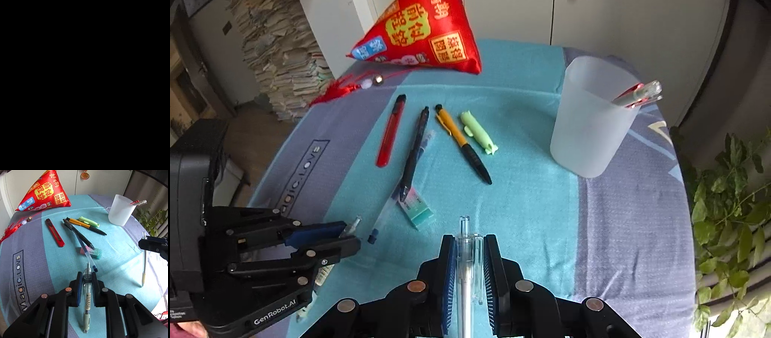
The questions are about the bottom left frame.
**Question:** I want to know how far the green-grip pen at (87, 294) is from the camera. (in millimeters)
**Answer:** roughly 108 millimeters

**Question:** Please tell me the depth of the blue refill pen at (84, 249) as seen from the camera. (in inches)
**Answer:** roughly 6.5 inches

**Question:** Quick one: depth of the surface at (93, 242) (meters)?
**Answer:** roughly 0.195 meters

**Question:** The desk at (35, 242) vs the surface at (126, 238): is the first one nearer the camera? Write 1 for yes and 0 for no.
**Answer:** 1

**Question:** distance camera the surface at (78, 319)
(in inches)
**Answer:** roughly 4.2 inches

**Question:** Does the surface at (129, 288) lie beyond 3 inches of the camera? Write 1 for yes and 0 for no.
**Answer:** 1

